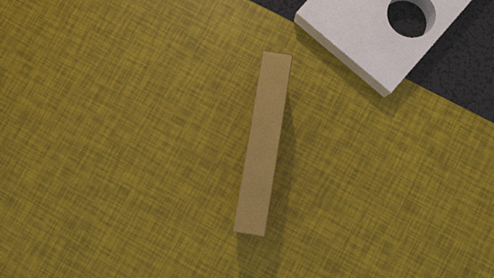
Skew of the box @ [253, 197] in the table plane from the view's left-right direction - 81 degrees
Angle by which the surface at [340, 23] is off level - 0 degrees
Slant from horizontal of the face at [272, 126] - 0 degrees
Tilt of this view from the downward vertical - 6 degrees
